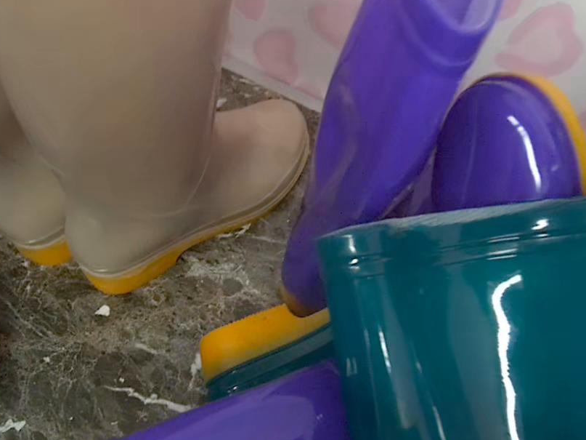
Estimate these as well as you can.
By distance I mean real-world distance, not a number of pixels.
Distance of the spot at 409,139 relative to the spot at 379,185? The spot at 379,185 and the spot at 409,139 sit about 0.034 m from each other.
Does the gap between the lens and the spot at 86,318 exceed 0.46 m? No.
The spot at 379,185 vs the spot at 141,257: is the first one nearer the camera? Yes.
